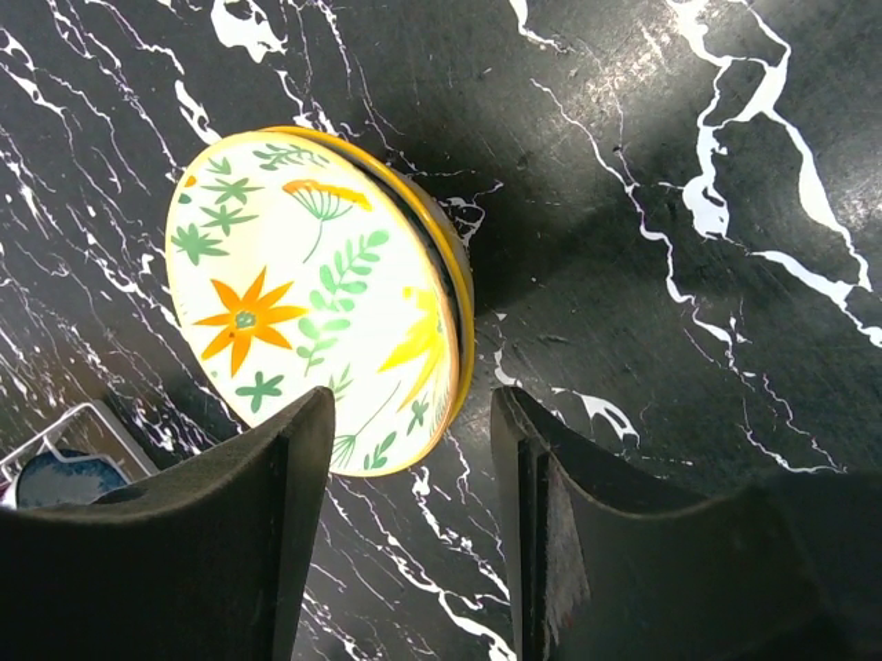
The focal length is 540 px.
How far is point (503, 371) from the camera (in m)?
0.233
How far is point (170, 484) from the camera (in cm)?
7.9
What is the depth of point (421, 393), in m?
0.200
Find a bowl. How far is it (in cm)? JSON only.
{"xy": [308, 282], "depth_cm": 23.2}
